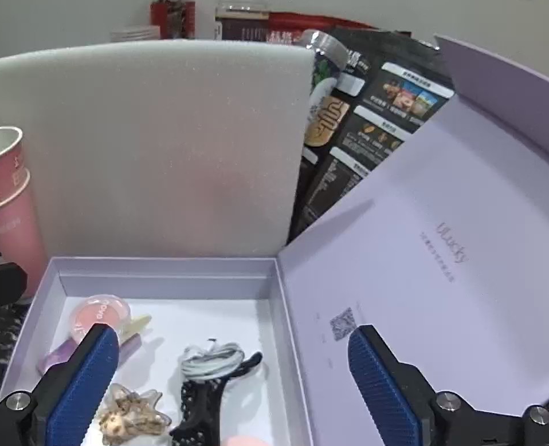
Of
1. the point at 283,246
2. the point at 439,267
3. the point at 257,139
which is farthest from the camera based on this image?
the point at 283,246

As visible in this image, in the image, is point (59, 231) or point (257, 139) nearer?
point (257, 139)

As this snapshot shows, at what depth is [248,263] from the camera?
331 millimetres

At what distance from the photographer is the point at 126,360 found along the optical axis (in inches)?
10.90

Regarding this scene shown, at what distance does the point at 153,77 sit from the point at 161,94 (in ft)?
0.049

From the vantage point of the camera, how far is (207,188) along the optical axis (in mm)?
288

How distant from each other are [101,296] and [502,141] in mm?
337

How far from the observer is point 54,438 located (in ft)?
0.185

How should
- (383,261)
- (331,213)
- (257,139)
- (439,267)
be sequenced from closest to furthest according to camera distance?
(439,267) → (383,261) → (257,139) → (331,213)

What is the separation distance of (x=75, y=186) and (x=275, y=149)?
185 mm

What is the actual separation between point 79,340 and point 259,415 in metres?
0.157

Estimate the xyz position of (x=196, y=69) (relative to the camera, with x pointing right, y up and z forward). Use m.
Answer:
(-0.053, 0.108, 0.227)

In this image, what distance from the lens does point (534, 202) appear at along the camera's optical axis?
0.548 feet

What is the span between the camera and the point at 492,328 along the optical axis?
154 millimetres

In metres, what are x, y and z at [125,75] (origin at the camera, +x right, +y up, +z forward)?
(-0.108, 0.111, 0.230)

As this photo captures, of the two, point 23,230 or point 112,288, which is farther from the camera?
point 112,288

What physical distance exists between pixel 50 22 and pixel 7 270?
503mm

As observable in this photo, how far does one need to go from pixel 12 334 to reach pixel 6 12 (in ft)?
1.717

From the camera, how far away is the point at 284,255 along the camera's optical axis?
0.319 m

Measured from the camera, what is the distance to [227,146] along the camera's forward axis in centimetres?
26.5

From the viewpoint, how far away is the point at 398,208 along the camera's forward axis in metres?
0.249

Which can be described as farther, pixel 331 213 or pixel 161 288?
pixel 161 288

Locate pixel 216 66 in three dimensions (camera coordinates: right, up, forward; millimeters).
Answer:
(-38, 109, 226)
